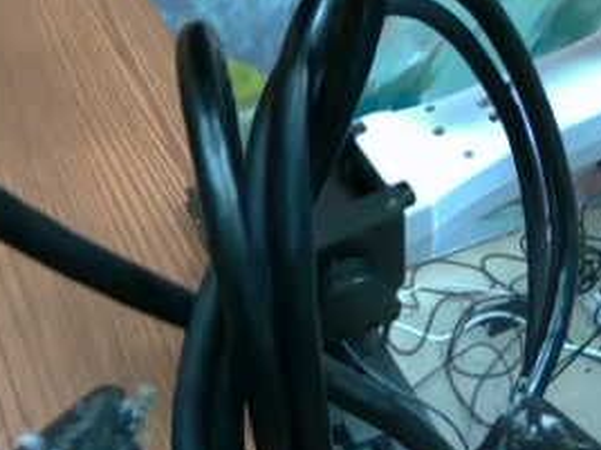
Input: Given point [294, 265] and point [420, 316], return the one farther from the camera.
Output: Point [420, 316].
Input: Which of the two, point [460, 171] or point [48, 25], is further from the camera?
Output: Point [48, 25].
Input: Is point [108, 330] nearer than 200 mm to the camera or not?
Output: No.
